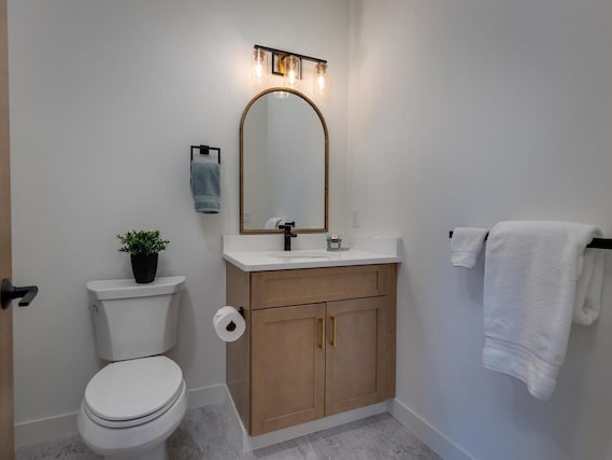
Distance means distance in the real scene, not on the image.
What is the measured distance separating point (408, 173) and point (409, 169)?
2 cm

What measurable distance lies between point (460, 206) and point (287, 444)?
141 cm

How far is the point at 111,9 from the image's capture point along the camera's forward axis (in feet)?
5.37

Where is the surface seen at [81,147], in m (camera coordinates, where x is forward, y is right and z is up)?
(1.59, -1.15, 0.42)

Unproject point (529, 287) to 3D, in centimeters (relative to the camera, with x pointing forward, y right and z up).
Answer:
(109, 74, -19)

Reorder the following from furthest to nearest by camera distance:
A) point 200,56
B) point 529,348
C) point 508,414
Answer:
point 200,56 → point 508,414 → point 529,348

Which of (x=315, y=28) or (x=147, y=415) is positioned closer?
(x=147, y=415)

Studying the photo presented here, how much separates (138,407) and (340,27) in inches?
96.0

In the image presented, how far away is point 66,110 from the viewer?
1562 mm

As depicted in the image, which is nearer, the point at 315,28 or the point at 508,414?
the point at 508,414

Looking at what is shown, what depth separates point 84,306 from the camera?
63.6 inches

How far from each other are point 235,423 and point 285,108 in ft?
6.12

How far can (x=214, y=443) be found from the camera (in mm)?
1582

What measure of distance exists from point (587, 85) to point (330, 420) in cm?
178

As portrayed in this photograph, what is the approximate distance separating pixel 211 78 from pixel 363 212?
4.05 feet

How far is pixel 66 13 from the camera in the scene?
5.09 ft

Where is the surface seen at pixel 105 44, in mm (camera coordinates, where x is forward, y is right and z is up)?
(1632, -1045, 965)

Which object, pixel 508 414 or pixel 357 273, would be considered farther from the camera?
pixel 357 273

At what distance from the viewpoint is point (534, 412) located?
1187 millimetres

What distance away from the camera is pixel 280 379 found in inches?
59.9

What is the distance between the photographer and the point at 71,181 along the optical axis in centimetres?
158

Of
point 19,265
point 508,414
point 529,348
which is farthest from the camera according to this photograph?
point 19,265

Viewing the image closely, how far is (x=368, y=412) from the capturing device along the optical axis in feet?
5.92
